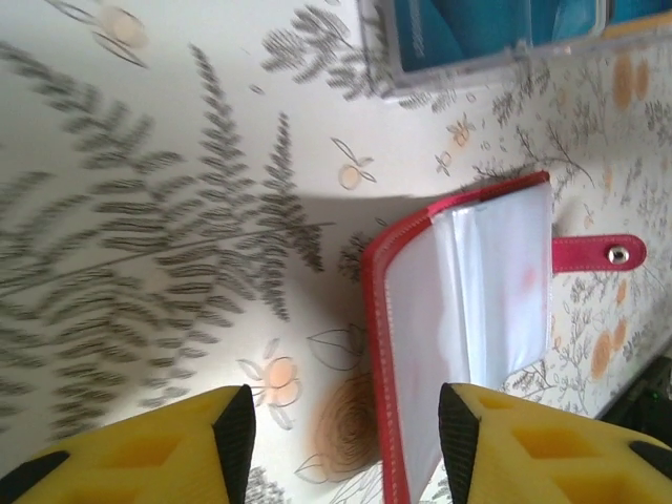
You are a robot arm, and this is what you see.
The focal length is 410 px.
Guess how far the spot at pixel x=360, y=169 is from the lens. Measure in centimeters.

13.9

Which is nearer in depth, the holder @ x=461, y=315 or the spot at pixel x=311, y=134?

spot at pixel x=311, y=134

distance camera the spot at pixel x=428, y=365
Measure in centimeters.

15.0

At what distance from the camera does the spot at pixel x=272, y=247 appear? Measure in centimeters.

12.1

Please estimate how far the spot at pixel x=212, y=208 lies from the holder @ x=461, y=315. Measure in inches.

4.4

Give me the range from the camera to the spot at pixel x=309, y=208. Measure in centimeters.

12.8

